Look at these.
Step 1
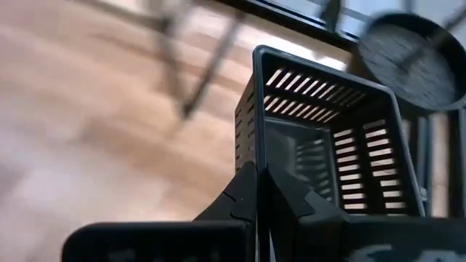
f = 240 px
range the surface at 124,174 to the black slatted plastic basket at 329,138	8.3 in
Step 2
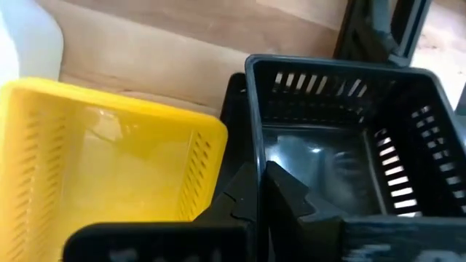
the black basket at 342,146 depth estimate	6.7 in
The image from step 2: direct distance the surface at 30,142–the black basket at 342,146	8.1 in
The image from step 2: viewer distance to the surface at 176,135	7.9 in
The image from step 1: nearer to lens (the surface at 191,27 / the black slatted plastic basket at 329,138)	the black slatted plastic basket at 329,138
